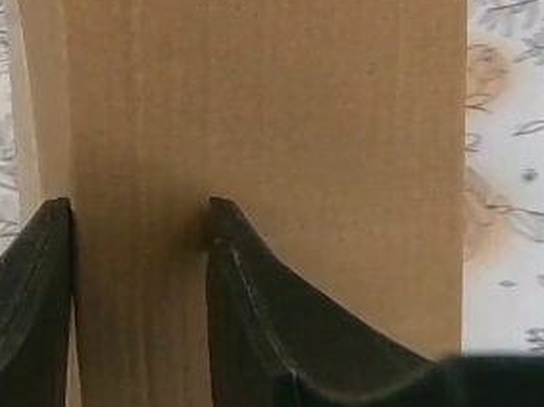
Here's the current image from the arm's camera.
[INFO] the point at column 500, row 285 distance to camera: 22.4 cm
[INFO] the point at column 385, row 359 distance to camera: 7.8 cm
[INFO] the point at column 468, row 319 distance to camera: 22.7 cm
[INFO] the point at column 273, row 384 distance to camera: 6.7 cm
